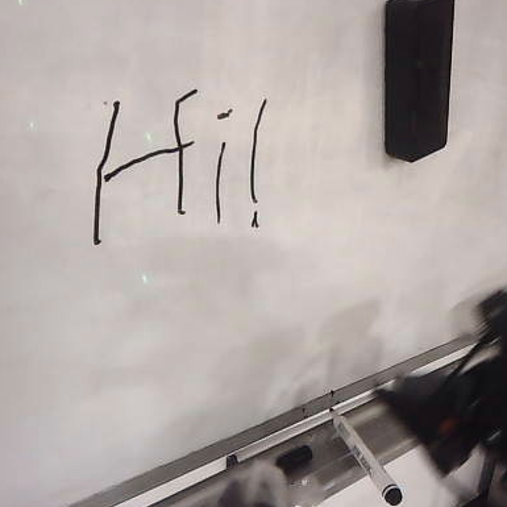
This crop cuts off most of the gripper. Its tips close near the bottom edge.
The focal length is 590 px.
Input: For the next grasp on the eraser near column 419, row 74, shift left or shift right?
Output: right
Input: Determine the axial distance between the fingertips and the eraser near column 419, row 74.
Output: 0.318 m
